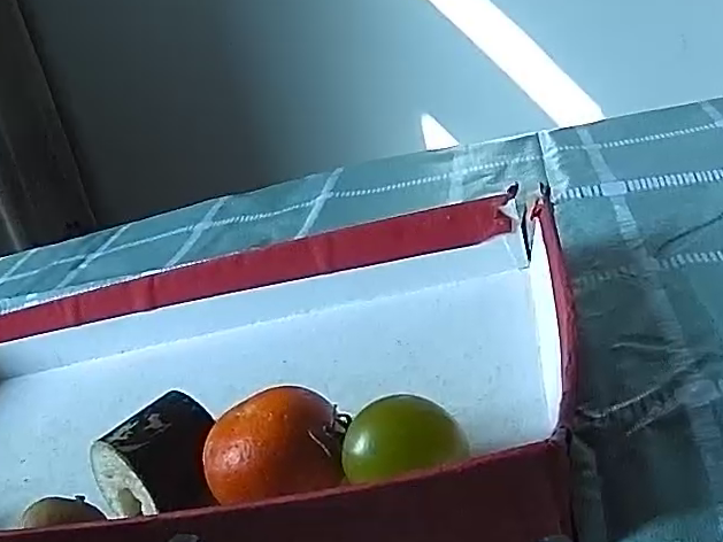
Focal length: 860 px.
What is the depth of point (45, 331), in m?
0.412
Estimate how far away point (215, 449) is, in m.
0.248
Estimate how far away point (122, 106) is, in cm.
128.4
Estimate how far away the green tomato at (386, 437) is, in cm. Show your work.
Physical size ≈ 3.1 cm
Endpoints: (343, 448), (455, 421)
Apparent size = √((455 - 343)² + (448 - 421)²) = 115 px
Distance = focal length · physical size / apparent size = 860 · 3.1 / 115 = 23.2 cm
